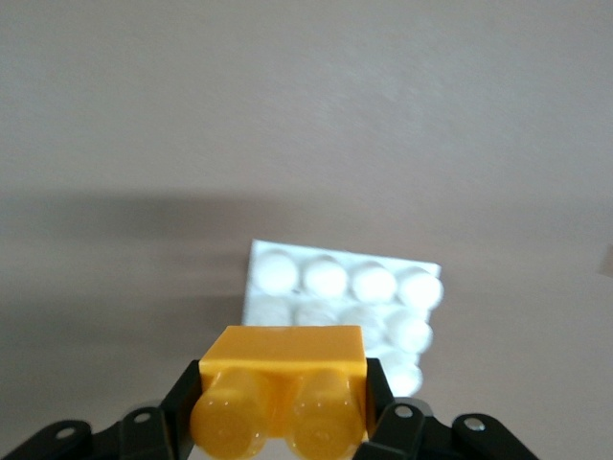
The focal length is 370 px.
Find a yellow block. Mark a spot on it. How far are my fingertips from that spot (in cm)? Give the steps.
Where the fingertips would meet: at (286, 374), depth ≈ 16.4 cm
Yellow block: at (290, 383), depth ≈ 13.2 cm
Forward = object depth − fingertip depth = 13.2 − 16.4 = -3.2 cm
Right of the fingertips ≈ 0.4 cm
Down from the fingertips ≈ -0.9 cm
Straight-line distance = √(forward² + right² + down²) = √((-3.2)² + 0.4² + (-0.9)²) = 3.3 cm
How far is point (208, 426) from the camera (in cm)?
11.8
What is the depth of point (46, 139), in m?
0.218
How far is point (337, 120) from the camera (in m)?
0.235
